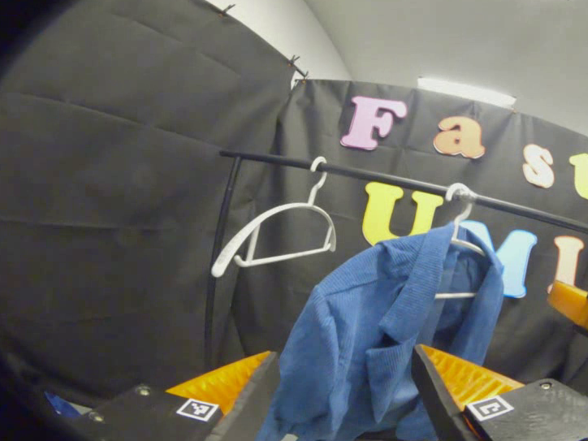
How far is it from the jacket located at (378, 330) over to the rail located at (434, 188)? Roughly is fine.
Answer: Somewhere around 265 mm.
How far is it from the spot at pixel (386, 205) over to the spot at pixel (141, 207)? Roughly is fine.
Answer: Somewhere around 982 mm.
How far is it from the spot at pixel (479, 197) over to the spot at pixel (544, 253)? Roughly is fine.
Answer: Somewhere around 747 mm.
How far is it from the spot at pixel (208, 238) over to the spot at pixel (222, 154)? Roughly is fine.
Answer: Somewhere around 595 mm.
